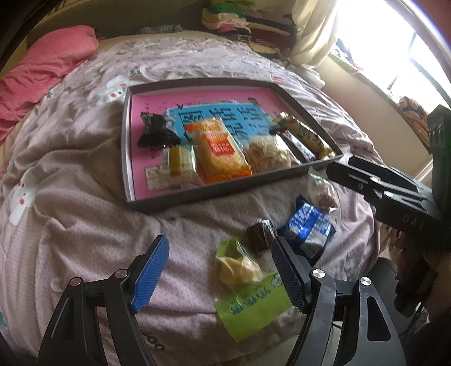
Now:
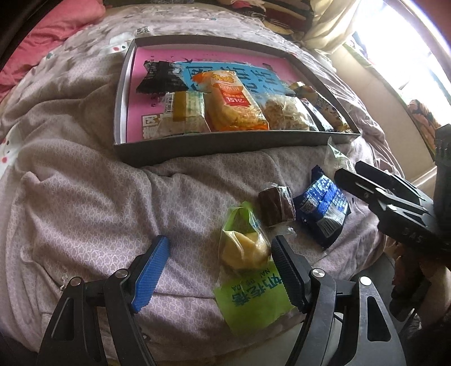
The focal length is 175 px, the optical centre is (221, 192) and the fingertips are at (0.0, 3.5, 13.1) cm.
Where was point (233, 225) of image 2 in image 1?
[226, 254]
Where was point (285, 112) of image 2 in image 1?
[266, 153]
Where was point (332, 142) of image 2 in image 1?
[314, 170]
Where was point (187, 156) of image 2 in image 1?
[184, 204]
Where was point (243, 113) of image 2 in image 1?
[227, 163]
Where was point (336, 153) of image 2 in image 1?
[317, 181]
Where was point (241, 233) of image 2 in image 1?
[231, 258]
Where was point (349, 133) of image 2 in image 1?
[331, 157]
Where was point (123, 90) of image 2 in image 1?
[126, 145]
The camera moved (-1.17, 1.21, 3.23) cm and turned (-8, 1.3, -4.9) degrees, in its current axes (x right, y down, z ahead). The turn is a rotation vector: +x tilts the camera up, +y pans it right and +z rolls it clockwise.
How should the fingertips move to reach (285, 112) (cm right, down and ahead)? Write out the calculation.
Same point in image 1: (266, 153)
Lens distortion: too large to triangulate
Depth ≈ 15.0 cm
Right of the camera ≈ 6.2 cm
Down from the camera ≈ -7.9 cm
From the fingertips = (right, down, depth) - fingertips = (6.2, -7.9, 15.0) - (0.0, 3.5, 13.1) = (6.2, -11.4, 1.9) cm
Would the fingertips close on that exact spot? no
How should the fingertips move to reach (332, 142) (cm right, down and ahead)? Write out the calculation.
Same point in image 1: (314, 170)
Lens distortion: too large to triangulate
Depth ≈ 17.5 cm
Right of the camera ≈ 13.5 cm
Down from the camera ≈ -6.1 cm
From the fingertips = (right, down, depth) - fingertips = (13.5, -6.1, 17.5) - (0.0, 3.5, 13.1) = (13.5, -9.6, 4.4) cm
Would the fingertips close on that exact spot? no
